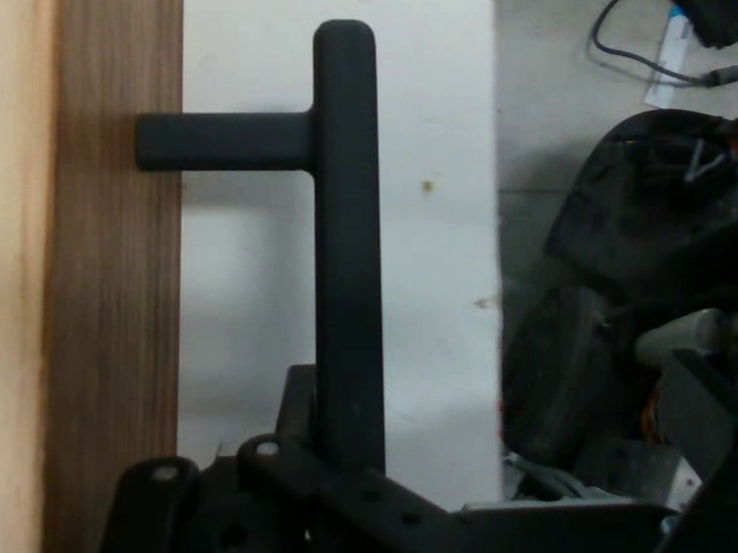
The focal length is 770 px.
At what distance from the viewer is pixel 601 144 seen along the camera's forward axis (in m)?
0.653

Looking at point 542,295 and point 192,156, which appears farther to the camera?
point 542,295

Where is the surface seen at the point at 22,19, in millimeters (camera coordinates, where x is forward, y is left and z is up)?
(105, 46, 34)

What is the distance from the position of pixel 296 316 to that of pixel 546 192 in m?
0.578

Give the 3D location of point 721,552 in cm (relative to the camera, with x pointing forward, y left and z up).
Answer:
(9.5, -4.3, -3.4)

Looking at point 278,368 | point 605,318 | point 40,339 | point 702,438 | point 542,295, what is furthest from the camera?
point 542,295

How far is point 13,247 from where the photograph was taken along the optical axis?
104 millimetres

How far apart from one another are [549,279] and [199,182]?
561 millimetres

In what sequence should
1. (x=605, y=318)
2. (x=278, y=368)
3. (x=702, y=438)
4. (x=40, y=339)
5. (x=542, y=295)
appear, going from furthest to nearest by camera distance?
(x=542, y=295) > (x=605, y=318) > (x=278, y=368) > (x=702, y=438) > (x=40, y=339)

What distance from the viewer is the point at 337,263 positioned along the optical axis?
0.496 feet

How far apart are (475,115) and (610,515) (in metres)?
0.159

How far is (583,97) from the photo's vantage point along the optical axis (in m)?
0.788

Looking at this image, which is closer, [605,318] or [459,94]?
[459,94]

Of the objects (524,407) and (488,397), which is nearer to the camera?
(488,397)

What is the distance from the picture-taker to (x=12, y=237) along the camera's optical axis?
10.4cm

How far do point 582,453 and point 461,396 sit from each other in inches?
17.00

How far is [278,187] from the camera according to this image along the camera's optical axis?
0.241m

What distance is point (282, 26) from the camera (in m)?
0.250

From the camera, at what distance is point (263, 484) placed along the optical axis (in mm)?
128

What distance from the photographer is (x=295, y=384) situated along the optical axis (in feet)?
0.545

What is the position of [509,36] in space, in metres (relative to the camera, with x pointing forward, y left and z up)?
(0.797, -0.142, 0.244)

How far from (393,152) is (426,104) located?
1.9 cm

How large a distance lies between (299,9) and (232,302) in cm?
9.7
